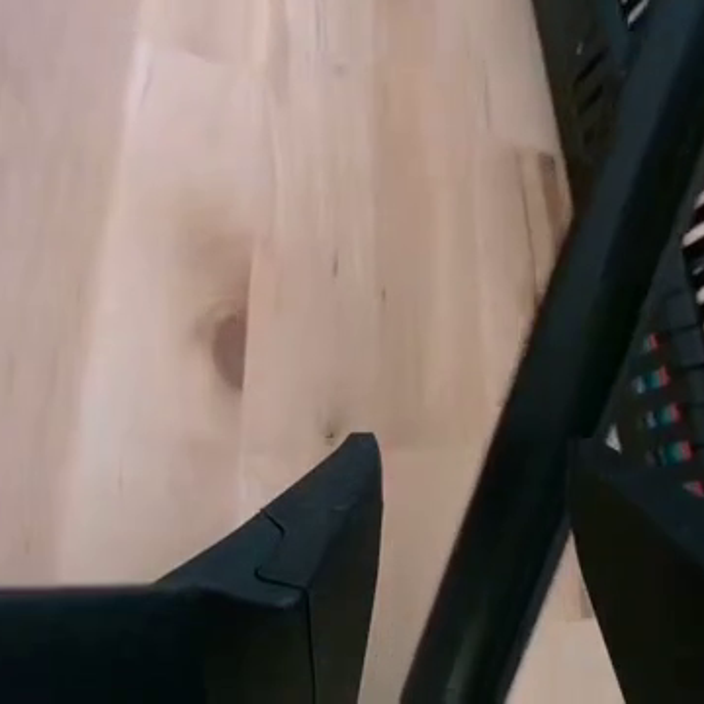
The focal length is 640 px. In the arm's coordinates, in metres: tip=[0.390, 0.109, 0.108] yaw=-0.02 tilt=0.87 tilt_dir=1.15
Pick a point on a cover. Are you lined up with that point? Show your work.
Cover: at (581, 352)
Going straight down, the gripper lands at: (326, 546)
Offset right in the picture ~ 0.012 m
Offset up in the picture ~ 0.018 m
Picture right, in the arm's axes = (cos(yaw), sin(yaw)) = (cos(-0.02), sin(-0.02)) = (1.000, -0.020)
Picture up, in the arm's axes = (-sin(yaw), cos(yaw)) = (0.020, 1.000)
Move = offset right * picture right + offset up * picture up = 0.012 * (1.000, -0.020) + 0.018 * (0.020, 1.000) = (0.012, 0.018) m
New position = tip + move = (0.390, 0.109) + (0.012, 0.018) = (0.402, 0.127) m
Length of the move = sqrt(0.012**2 + 0.018**2) = 0.022 m
Lined up (within 0.02 m)? 0.022 >= 0.02, so no
